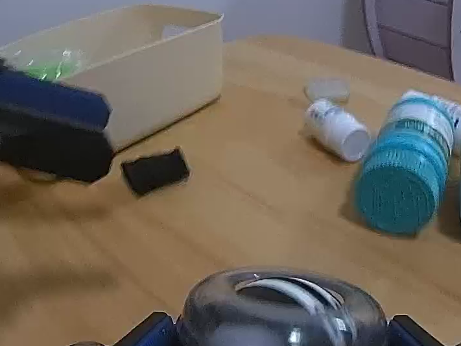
Operator: Where should a robot be, left or right of the blue-capped jar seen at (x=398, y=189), to pull it away from the side edge of the picture it's nearest?
Robot: left
Operator: Suppose the planner mirrors the frame horizontally. Which side, left or right, holds the blue-capped jar?
Robot: left
Operator: Which side edge of the image, left or right, would the cream plastic bin seen at (x=157, y=61) reach if pushed sideways along the longest route out?
Robot: right
